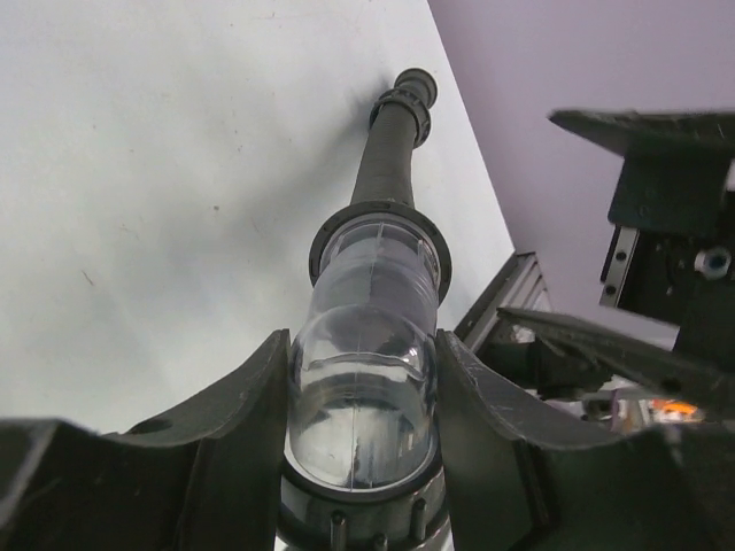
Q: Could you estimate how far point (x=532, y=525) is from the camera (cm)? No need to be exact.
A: Approximately 6 cm.
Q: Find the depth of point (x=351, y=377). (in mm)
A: Its depth is about 115 mm.
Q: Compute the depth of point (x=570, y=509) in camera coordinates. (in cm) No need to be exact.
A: 6 cm or so.
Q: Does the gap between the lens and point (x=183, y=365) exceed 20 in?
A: no
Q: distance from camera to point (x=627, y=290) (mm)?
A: Roughly 251 mm.
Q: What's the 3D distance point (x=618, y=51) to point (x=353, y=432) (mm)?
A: 735 mm
